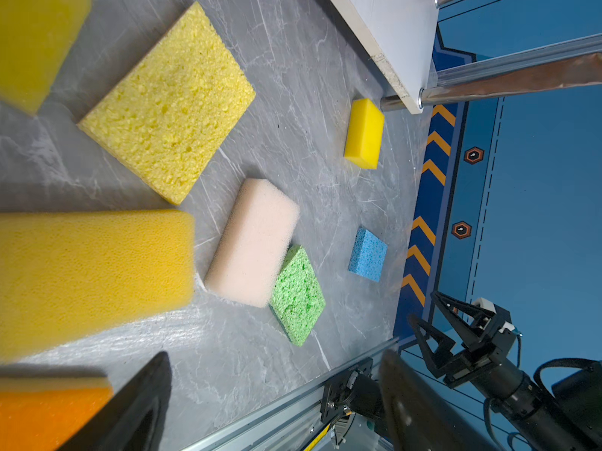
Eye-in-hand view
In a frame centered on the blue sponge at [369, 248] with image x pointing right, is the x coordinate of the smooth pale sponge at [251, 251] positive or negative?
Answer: negative
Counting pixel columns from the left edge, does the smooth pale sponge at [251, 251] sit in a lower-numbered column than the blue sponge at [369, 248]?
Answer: yes
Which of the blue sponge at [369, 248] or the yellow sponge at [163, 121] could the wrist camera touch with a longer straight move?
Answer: the blue sponge
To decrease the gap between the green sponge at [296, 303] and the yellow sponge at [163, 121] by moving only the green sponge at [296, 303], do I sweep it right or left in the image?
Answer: left
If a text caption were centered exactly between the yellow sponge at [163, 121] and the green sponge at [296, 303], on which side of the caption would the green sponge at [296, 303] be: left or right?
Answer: right
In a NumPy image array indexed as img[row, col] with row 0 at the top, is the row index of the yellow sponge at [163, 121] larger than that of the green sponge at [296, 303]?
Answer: no
